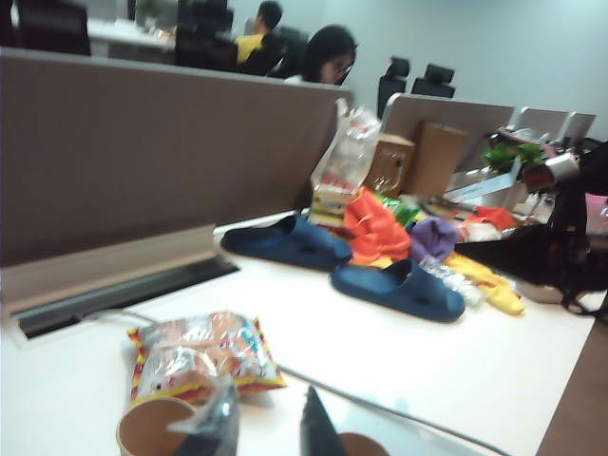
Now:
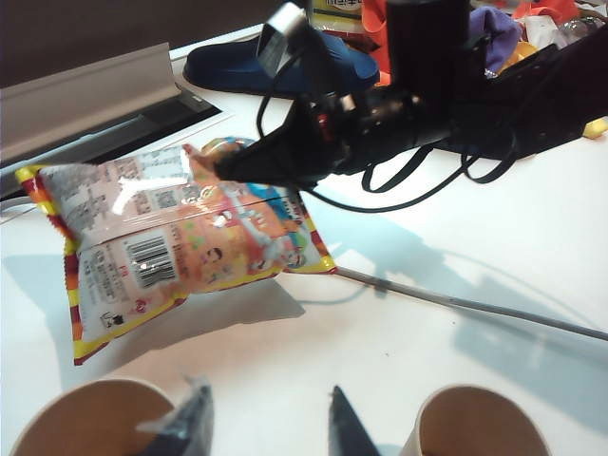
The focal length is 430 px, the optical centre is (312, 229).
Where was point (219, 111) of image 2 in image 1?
[239, 269]
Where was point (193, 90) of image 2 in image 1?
[225, 254]
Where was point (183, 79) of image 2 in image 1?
[220, 247]
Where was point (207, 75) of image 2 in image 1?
[235, 246]
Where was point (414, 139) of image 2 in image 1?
moved
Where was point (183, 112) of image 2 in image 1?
[214, 268]
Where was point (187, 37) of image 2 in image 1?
[226, 221]
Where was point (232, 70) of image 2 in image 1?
[252, 244]
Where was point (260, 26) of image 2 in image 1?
[276, 215]
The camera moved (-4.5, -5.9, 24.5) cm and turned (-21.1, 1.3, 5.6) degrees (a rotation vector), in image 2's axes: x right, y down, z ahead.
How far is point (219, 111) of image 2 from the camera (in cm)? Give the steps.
Match in image 1: (239, 269)
Lens distortion: small
With the camera's turn undone = (239, 269) rotated by (21.1, -1.3, -5.6) degrees = (223, 115)
Shift in x = 223 - 219 = 4 px, too small to triangulate
Depth by eye ~ 57.6 cm
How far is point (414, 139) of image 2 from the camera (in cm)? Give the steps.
Match in image 1: it moved, so can't triangulate
Depth by eye ~ 31.5 cm
